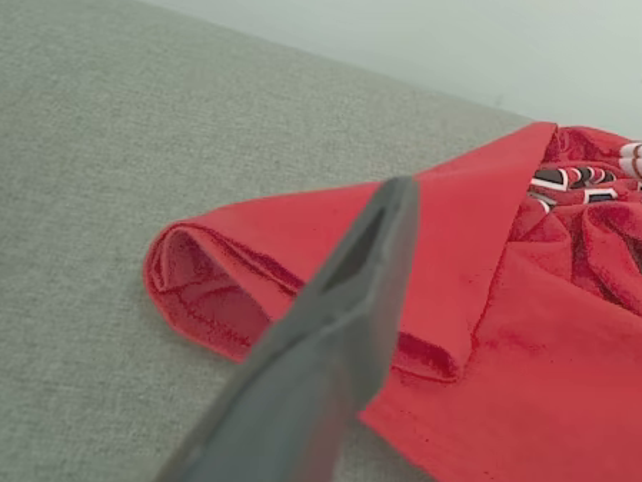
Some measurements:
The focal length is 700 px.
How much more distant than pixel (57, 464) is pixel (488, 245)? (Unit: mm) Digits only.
44
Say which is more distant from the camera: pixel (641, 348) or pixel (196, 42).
pixel (196, 42)
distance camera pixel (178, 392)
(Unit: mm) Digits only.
230
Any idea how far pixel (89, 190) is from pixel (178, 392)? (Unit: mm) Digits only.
91
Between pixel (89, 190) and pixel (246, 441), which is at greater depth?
pixel (89, 190)
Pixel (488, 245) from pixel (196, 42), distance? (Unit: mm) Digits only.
221
